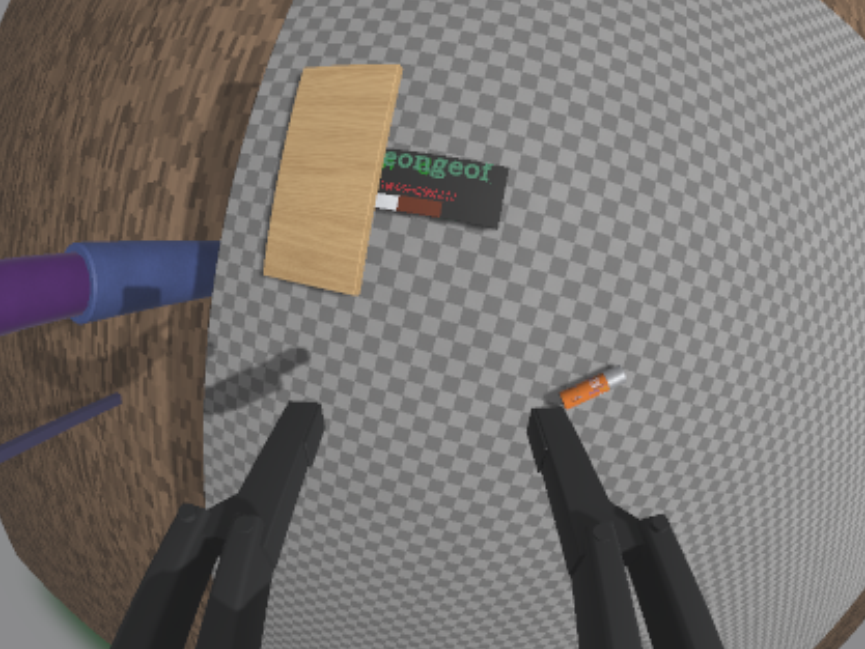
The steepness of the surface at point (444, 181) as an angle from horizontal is 0°.
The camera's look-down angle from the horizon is 78°.
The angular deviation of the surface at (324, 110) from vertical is 82°.
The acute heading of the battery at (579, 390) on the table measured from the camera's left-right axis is 25°.
